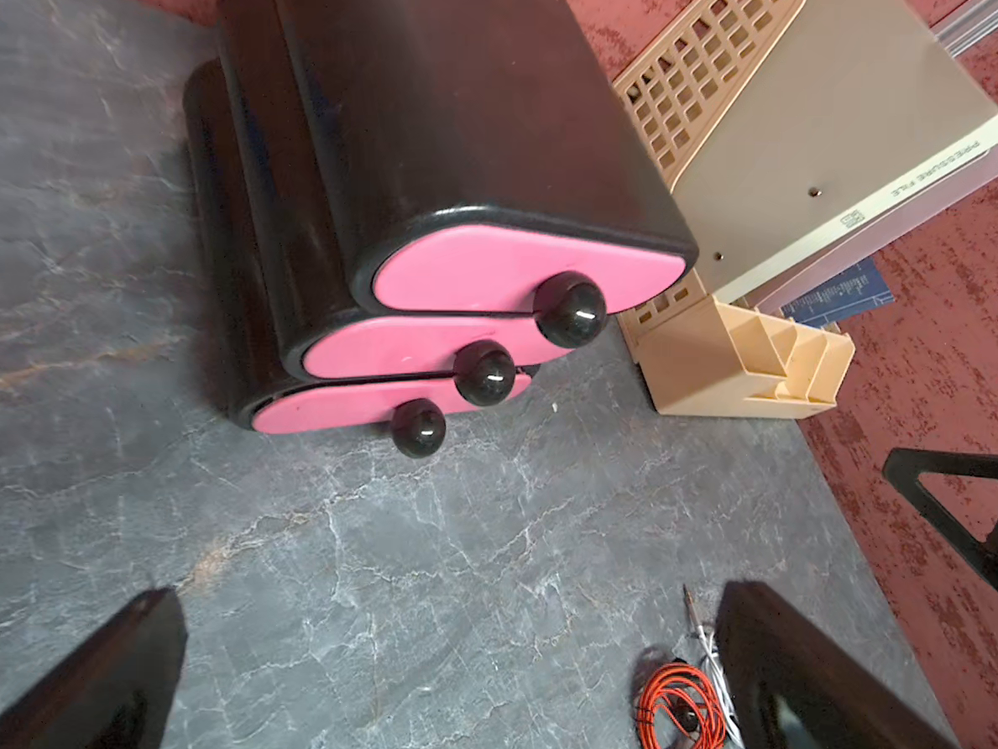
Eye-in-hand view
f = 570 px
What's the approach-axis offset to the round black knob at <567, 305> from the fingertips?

5 in

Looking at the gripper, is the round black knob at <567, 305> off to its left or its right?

right

